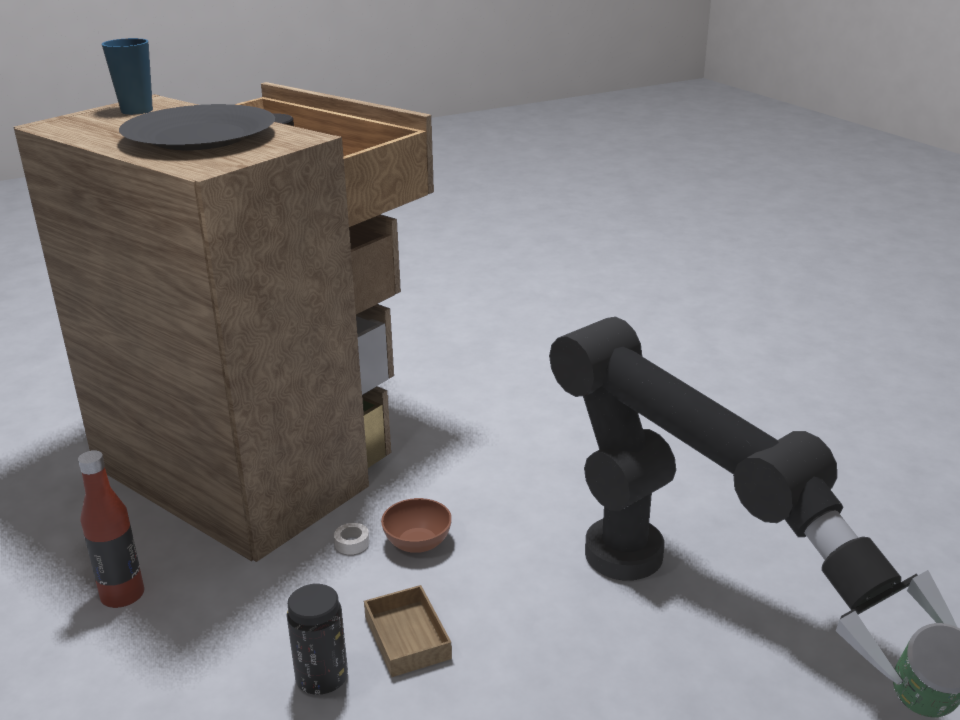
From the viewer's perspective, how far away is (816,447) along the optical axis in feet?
4.025

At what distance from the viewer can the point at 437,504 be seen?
1511 mm

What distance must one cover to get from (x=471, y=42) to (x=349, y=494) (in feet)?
8.074

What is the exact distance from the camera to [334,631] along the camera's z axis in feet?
3.918

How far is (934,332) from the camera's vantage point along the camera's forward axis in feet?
6.852

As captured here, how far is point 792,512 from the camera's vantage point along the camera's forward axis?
119.4 centimetres

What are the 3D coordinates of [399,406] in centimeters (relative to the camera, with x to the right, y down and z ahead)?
(-15.0, 8.7, 184.5)

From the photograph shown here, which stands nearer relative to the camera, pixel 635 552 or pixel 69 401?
pixel 635 552

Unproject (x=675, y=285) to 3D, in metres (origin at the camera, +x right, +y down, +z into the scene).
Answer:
(0.456, -0.174, 2.315)

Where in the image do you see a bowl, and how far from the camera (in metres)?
[416,524], 1.520 metres

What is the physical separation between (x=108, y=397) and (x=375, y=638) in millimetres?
588

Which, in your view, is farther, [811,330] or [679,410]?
[811,330]

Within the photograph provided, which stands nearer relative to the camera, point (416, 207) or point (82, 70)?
point (416, 207)

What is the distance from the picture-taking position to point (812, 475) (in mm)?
1203

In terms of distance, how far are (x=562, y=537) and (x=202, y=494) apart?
21.36 inches

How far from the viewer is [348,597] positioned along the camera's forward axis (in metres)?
1.389

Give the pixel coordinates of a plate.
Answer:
(197, 126)

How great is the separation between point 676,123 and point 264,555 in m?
2.597

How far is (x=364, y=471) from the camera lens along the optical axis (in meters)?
1.602
